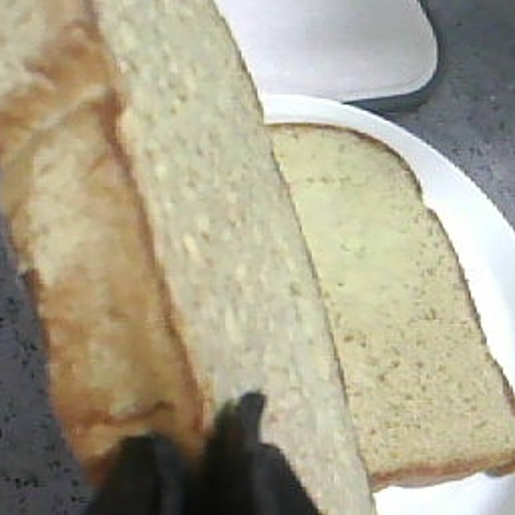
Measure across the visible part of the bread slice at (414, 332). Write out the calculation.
Physical size ≈ 13.6 cm
Opposite edges: (358, 134), (456, 476)
Apparent size = √((456 − 358)² + (476 − 134)²) = 356 px
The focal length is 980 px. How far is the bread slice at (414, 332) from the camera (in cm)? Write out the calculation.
Depth = focal length × physical size / apparent size = 980 × 13.6 / 356 = 37.4 cm
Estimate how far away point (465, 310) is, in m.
0.372
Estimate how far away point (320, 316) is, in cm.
18.1
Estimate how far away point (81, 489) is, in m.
0.302
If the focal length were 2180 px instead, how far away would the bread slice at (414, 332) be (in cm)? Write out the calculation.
Depth = focal length × physical size / apparent size = 2180 × 13.6 / 356 = 83.3 cm
